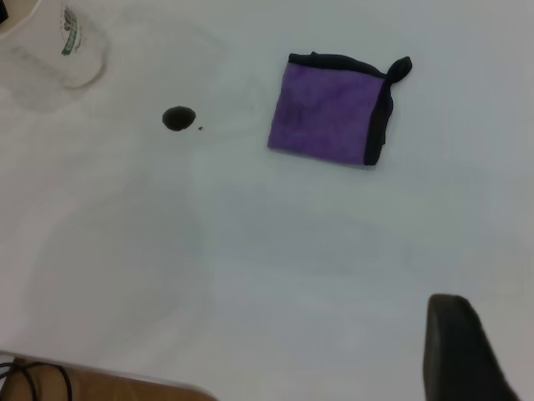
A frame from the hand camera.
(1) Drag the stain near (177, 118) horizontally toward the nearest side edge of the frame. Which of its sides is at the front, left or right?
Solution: Left
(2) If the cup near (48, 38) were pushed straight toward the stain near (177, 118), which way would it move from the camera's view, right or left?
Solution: Right
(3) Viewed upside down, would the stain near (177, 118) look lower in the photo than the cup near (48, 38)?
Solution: No
